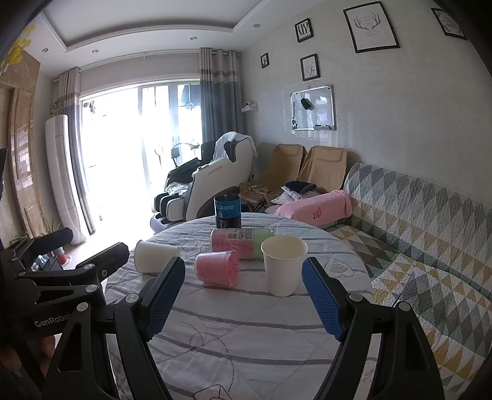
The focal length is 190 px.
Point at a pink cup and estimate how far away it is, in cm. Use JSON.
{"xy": [218, 268], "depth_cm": 30.2}
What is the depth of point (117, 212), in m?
2.545
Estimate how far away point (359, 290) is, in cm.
26.9
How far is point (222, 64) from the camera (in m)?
2.314
